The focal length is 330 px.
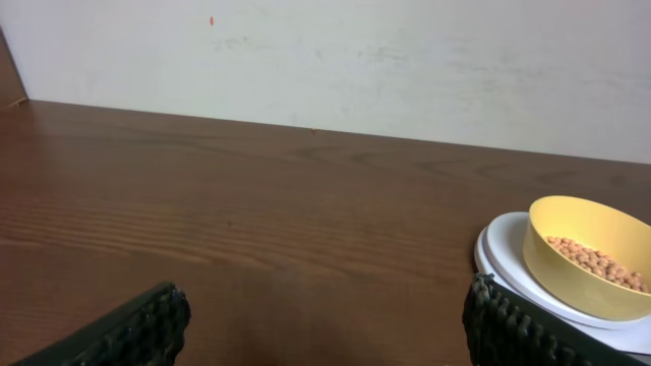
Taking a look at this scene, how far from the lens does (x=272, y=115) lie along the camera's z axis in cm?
60.6

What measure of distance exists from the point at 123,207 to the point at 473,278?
0.384 meters

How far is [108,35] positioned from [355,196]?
1.596ft

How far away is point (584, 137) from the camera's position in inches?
24.18

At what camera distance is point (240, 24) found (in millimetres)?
525

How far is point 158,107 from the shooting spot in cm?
60.2

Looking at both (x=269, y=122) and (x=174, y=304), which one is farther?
(x=269, y=122)

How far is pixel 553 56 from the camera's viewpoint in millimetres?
538

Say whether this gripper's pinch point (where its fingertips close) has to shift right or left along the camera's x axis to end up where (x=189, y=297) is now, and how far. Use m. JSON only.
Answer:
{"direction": "left", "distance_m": 0.118}

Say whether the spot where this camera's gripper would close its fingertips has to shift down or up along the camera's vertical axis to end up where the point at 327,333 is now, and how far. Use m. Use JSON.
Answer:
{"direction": "down", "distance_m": 0.088}

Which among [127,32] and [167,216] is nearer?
[167,216]

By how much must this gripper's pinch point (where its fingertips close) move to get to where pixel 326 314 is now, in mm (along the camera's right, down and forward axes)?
(-1, 78, 186)

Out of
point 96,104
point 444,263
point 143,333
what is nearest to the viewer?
point 143,333

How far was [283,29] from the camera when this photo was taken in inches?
20.79

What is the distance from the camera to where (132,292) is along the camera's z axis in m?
0.280

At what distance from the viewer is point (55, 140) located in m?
0.480

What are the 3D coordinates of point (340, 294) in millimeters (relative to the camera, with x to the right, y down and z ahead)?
(11, 101, 301)

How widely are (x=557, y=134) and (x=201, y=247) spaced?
2.110 feet

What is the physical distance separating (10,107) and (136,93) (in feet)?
0.669

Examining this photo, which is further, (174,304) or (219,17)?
(219,17)

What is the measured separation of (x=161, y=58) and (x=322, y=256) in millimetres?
454

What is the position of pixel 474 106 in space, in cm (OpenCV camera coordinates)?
(26.1, -13.8, 58.8)

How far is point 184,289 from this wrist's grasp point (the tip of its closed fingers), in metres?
0.236

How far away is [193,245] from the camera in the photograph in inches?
13.10

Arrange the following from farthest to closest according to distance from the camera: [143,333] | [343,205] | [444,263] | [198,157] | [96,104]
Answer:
[96,104] → [198,157] → [343,205] → [444,263] → [143,333]

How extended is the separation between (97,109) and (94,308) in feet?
1.510

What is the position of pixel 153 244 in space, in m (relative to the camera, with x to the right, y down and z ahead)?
(-0.175, 0.061, 0.328)
